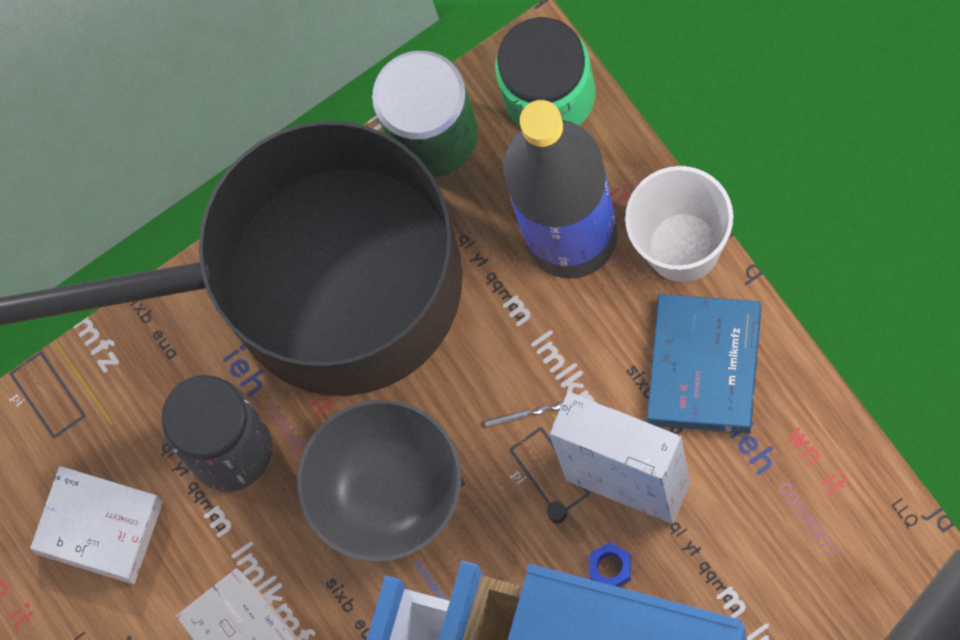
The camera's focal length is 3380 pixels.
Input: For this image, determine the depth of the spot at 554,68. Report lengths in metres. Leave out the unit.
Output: 2.69
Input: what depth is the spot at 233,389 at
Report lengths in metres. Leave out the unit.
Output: 2.62
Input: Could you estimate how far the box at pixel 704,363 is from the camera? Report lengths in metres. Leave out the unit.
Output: 2.69
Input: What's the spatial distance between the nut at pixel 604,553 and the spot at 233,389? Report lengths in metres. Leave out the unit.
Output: 0.32
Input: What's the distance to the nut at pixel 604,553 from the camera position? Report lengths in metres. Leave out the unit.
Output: 2.67
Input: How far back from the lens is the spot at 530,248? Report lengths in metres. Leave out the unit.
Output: 2.71
